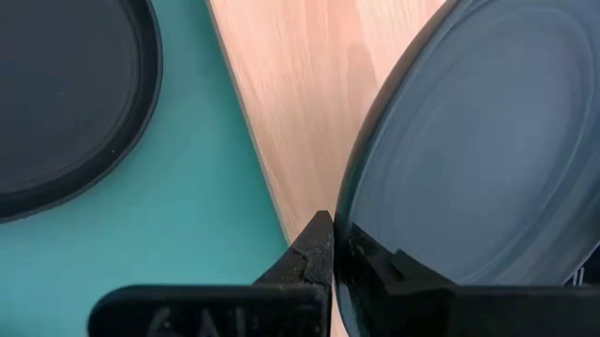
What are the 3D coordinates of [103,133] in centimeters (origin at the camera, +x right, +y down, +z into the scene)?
(-12.4, -2.3, 18.8)

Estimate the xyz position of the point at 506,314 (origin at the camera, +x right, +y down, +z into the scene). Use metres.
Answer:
(0.024, 0.017, 0.035)

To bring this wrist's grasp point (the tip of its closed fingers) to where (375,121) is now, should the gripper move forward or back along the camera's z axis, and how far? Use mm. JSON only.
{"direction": "back", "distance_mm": 20}

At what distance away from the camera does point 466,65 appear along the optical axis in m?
0.11

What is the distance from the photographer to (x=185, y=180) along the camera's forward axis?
21.2 cm

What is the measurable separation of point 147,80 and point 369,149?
0.17 m

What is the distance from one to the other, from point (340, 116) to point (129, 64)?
0.14 meters

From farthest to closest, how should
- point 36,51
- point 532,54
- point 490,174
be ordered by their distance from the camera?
point 36,51, point 490,174, point 532,54

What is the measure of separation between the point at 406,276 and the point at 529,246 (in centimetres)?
15.2

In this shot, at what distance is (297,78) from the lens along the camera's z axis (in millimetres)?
202

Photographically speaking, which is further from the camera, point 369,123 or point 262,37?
point 262,37

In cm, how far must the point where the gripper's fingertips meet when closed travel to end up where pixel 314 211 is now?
9.8

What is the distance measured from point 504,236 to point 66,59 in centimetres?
27.6

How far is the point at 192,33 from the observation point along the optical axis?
0.21 meters

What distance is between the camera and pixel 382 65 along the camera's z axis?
8.97 inches

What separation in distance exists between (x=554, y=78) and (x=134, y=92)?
22.8 cm

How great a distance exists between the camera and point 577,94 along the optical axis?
0.14 meters

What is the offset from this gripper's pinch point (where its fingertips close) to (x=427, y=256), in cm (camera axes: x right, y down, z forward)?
(4.7, 2.2, 3.0)

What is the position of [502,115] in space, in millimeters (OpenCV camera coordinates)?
(89, -24, 134)

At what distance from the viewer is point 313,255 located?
0.07m

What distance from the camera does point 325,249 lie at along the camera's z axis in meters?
0.07

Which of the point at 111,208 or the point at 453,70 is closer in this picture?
the point at 453,70

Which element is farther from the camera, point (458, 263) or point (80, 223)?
point (80, 223)

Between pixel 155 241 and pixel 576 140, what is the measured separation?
0.26m

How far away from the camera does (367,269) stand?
6.8 centimetres

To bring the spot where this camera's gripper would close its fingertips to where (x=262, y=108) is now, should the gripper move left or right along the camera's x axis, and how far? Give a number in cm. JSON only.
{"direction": "left", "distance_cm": 3.5}

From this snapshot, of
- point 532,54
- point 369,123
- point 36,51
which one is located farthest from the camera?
point 36,51
